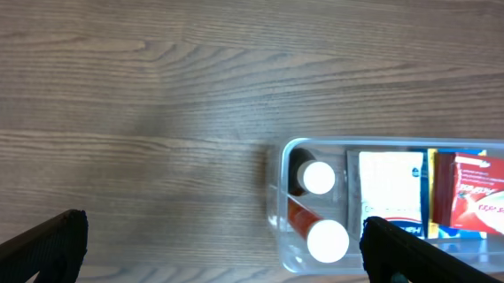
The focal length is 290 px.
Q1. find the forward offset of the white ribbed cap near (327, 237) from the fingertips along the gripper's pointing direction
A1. 9.8 centimetres

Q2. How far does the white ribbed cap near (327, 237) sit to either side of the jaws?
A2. right by 8.5 centimetres

